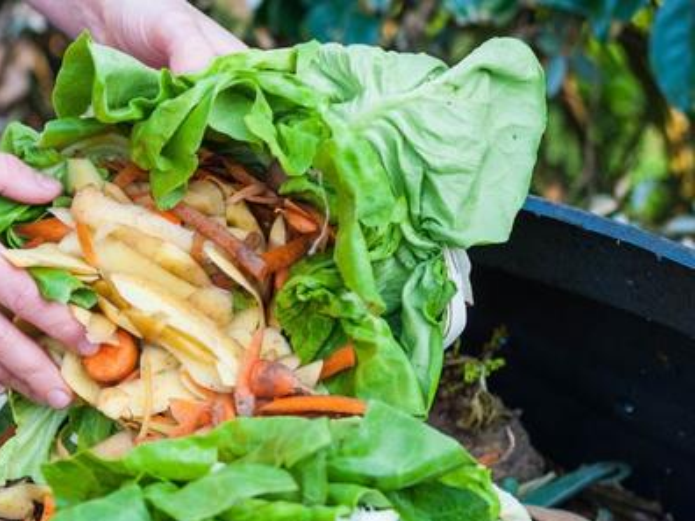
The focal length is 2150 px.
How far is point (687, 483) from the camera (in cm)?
124.9
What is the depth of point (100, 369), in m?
1.05
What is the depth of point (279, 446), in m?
0.96
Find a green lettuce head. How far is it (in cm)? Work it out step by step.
Position in the image: (341, 162)
Endpoints: (57, 93), (509, 230)
Size in the image = sqrt((509 - 57)^2 + (230 - 93)^2) = 472 px
Actual size ≈ 23.0 cm
Distance = focal length * actual size / size in the image = 2150 * 23.0 / 472 = 104.8 cm
